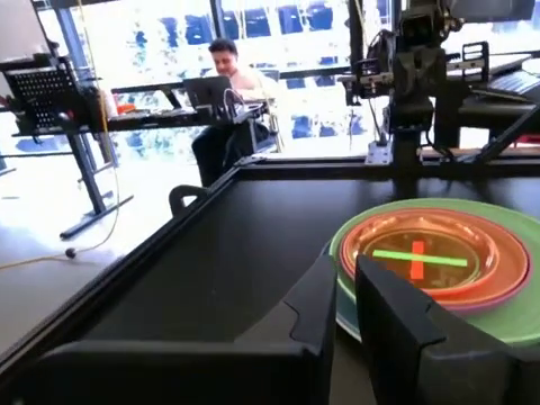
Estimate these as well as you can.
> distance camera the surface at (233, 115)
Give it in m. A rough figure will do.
About 2.1 m from the camera.
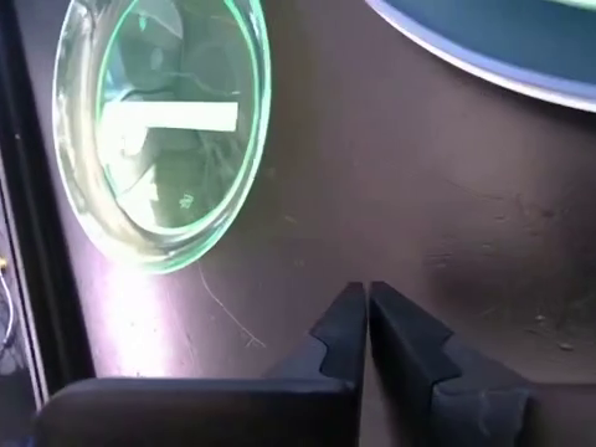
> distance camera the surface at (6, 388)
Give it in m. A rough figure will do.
About 1.6 m from the camera.
